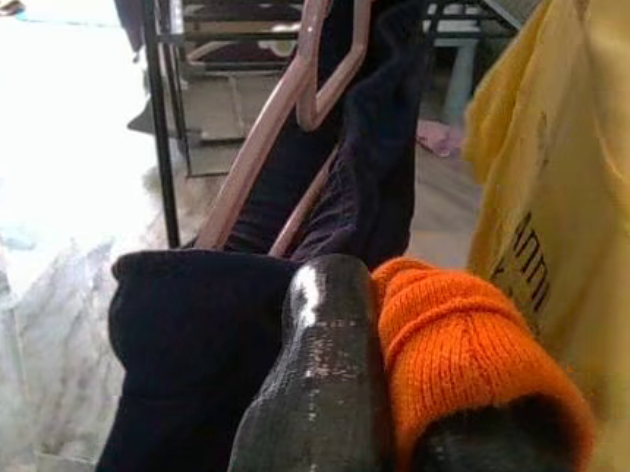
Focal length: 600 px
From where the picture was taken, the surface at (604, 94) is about 24.2 cm away.
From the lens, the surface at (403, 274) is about 8.2 cm away.
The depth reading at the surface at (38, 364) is 98.6 cm.
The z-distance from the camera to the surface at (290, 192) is 24.0 cm.
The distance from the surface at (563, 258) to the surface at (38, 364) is 93.3 cm.
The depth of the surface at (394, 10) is 27.2 cm.
